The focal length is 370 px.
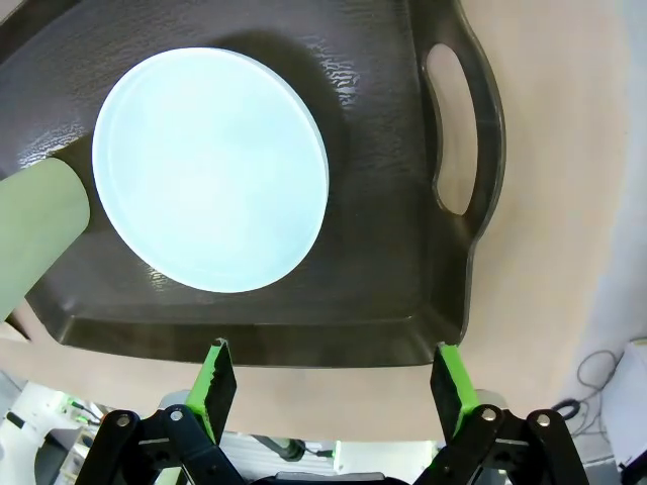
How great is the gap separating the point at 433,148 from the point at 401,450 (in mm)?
466

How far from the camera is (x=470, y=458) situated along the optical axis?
75 mm

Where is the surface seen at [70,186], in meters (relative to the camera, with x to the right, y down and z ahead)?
(-0.174, -0.044, 0.207)

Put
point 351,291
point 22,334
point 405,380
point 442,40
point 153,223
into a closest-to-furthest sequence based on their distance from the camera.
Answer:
point 442,40 → point 153,223 → point 351,291 → point 405,380 → point 22,334

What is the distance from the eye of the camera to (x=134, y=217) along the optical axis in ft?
0.531

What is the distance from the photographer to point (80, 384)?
0.409 meters

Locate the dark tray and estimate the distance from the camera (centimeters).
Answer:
(404, 202), 19.7 centimeters

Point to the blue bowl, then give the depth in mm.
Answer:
[210,170], 146 mm

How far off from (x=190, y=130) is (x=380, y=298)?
0.512 ft

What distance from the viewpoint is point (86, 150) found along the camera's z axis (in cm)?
20.4

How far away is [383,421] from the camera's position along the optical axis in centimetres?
32.3

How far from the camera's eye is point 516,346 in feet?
0.814

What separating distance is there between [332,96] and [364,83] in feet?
0.057

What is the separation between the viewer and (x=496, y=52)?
0.148 m

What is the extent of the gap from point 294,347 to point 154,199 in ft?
0.474

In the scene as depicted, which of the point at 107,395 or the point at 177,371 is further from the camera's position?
the point at 107,395

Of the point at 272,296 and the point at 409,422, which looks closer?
the point at 272,296

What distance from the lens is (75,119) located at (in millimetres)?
193

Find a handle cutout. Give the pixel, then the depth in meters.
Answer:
(455, 132), 0.169 meters

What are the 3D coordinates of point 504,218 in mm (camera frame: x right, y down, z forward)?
(105, -19, 196)
